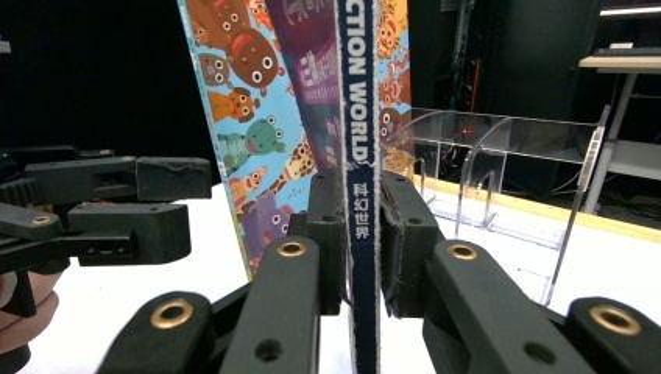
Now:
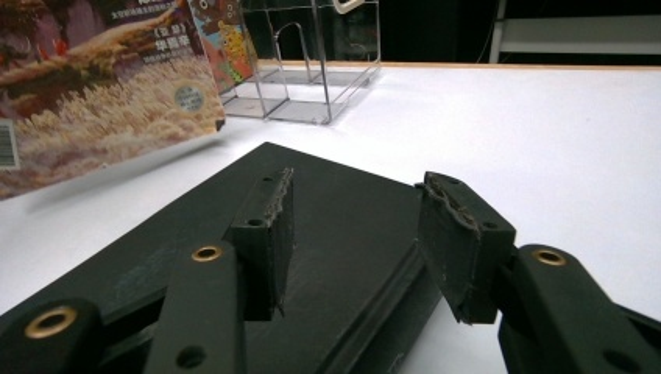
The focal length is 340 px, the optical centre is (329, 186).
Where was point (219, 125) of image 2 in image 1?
hidden
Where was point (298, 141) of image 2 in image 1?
hidden
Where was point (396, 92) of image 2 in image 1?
[608, 271]
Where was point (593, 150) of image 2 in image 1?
out of view
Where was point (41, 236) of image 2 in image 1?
out of view
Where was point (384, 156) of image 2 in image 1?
out of view
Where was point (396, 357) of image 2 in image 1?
out of view
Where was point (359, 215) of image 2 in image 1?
out of view
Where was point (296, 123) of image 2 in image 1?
hidden
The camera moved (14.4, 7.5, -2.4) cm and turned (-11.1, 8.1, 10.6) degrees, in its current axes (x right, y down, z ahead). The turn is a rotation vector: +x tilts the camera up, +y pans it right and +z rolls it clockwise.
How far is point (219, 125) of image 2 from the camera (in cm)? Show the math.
Same point in image 1: hidden, so can't triangulate
Depth ~ 32.8 cm
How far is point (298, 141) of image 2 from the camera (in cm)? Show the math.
Same point in image 1: hidden, so can't triangulate
Depth ~ 32.1 cm
